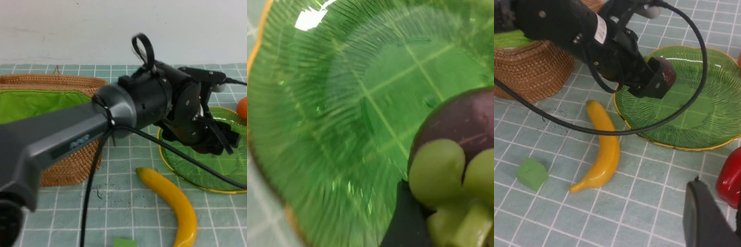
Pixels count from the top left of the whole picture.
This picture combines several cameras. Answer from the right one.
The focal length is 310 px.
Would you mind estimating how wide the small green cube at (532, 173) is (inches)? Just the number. 1.9
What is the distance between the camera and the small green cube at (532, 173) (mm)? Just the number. 497
